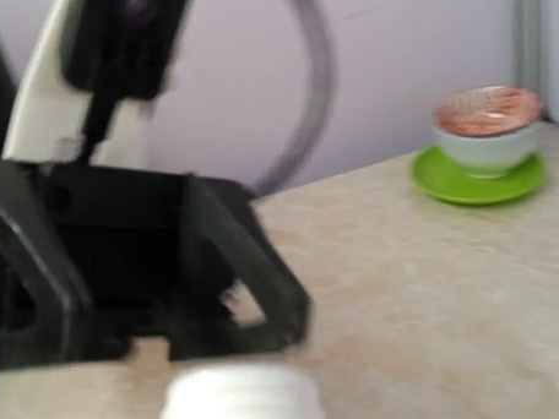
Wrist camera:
**How much is the distance from the surface at 98,71 to the surface at 209,348? Roughly is fine. Say it as you would aloud.**
four inches

**In terms of distance to the camera, which is greater: the surface at 120,56 or the surface at 552,76?**
the surface at 552,76

**Tell me the distance from the viewpoint to the surface at 183,265. Roughly is fine. Say it as you would aloud.**
eight inches

**Depth estimate for the surface at 287,270, please. Roughly is fine. Say it as you would aloud.**
seven inches

**How far is the surface at 81,105 from where the picture was taken? Roughly is fine. Say it as you would aloud.**
eight inches

**Length of the straight line joining the surface at 183,265 and the surface at 287,270? Roughly is fine. Say it as you would aloud.**
two inches

**What's the distance to the surface at 209,348 from the camera position? Roughly is fine. Say it as you would aloud.**
eight inches

**The surface at 81,105 to the surface at 552,76, how far? Roughly is fine. Say it as you would aloud.**
thirty inches

